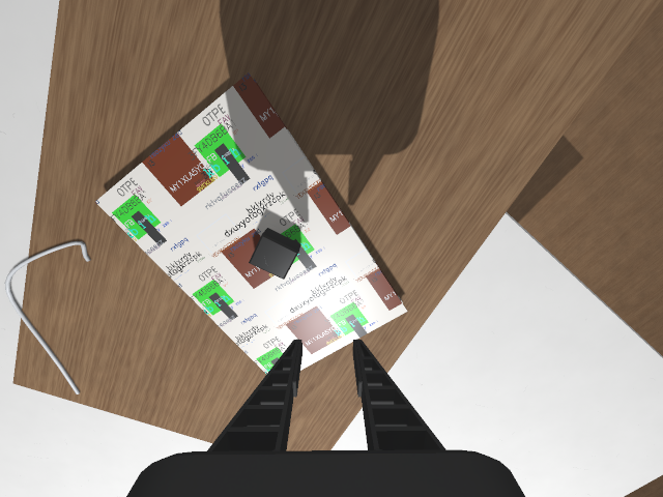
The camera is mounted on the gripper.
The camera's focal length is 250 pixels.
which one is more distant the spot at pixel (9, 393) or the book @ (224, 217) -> the spot at pixel (9, 393)
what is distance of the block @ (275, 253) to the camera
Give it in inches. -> 8.0 in
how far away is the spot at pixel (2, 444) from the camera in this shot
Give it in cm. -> 32.7 cm
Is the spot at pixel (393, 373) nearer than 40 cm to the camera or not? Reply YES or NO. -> YES
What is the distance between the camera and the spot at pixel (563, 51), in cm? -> 19.4 cm
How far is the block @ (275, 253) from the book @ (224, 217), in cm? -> 5.7 cm
